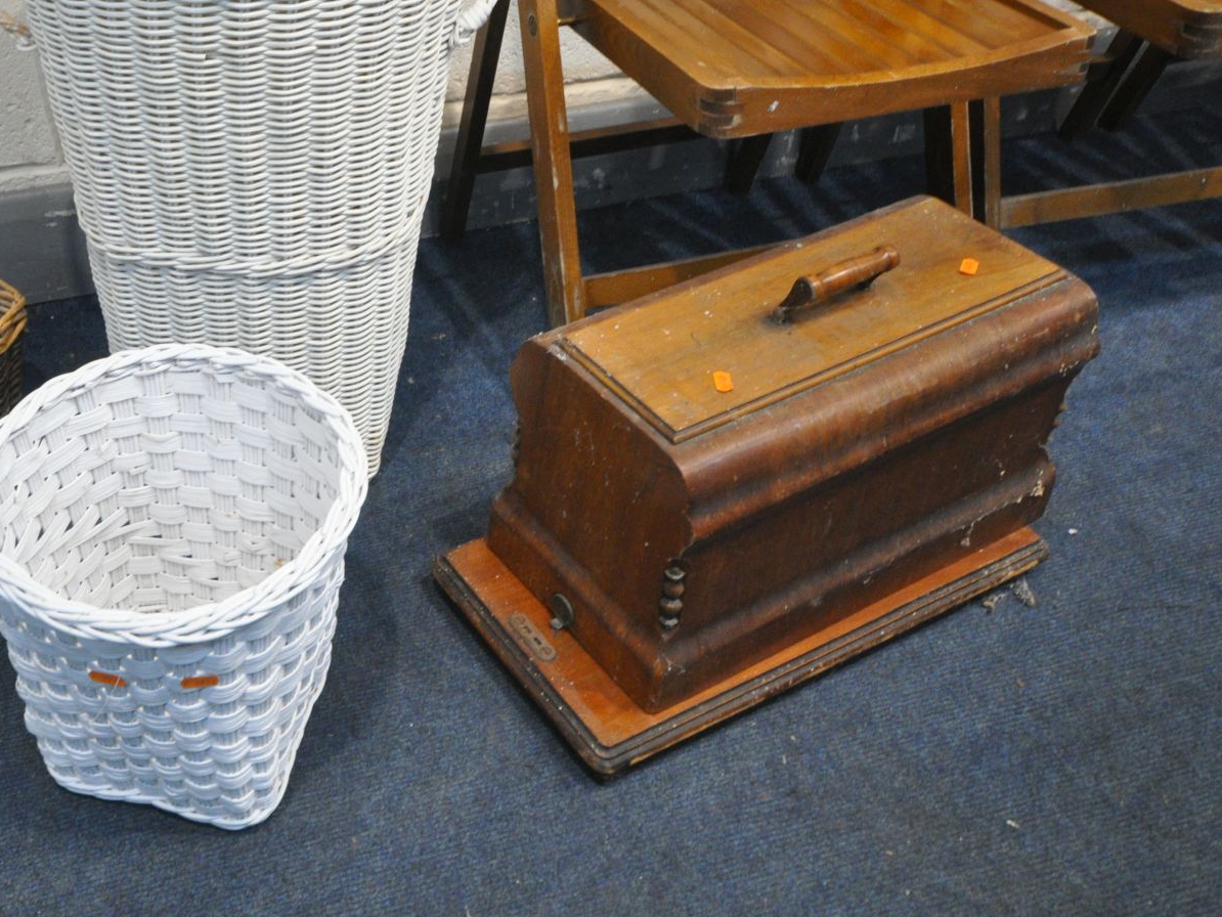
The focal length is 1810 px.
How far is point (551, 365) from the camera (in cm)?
135.0
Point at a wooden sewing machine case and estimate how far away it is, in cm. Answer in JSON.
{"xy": [770, 470], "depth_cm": 127.3}
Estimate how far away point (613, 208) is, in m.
2.024
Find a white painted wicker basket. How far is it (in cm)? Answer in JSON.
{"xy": [248, 52], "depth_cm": 128.3}
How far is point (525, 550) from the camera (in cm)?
144.7
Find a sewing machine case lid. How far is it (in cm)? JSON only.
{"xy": [812, 342], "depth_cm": 133.5}
